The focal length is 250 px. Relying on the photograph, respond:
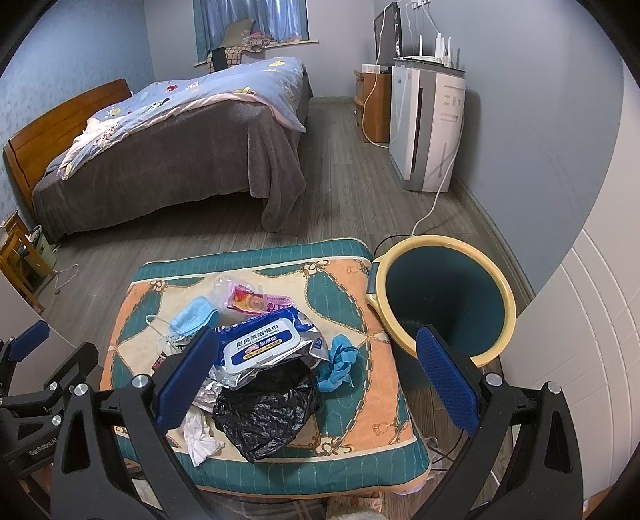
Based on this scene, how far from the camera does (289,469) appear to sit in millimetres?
218

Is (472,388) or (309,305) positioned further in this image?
(309,305)

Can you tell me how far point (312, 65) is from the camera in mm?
2333

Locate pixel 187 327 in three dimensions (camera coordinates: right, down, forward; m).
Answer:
(-0.189, 0.096, 0.318)

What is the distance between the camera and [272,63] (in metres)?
1.35

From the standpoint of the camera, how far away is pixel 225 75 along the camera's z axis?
130.8cm

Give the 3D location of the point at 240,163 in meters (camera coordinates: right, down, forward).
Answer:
(-0.256, -0.330, 0.754)

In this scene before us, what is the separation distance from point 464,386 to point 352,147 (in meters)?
1.60

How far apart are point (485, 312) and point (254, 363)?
0.42 metres

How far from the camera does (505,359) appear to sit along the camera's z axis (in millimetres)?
459

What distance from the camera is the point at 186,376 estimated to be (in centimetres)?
7.5

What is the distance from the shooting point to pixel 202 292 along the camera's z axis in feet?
1.41

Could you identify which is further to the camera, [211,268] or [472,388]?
[211,268]

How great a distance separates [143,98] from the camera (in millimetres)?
1439

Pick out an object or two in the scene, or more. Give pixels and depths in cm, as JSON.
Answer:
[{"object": "blue wet-wipe pack", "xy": [261, 347], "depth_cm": 27.3}, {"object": "pink snack wrapper", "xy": [253, 302], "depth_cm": 35.1}, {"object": "blue glove", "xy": [337, 363], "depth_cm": 28.9}, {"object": "black plastic bag", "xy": [264, 407], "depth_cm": 24.9}, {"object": "blue face mask", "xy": [193, 316], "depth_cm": 33.5}]

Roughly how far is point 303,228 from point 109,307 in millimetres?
845

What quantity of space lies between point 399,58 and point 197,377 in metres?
1.25

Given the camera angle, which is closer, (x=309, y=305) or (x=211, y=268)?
(x=309, y=305)
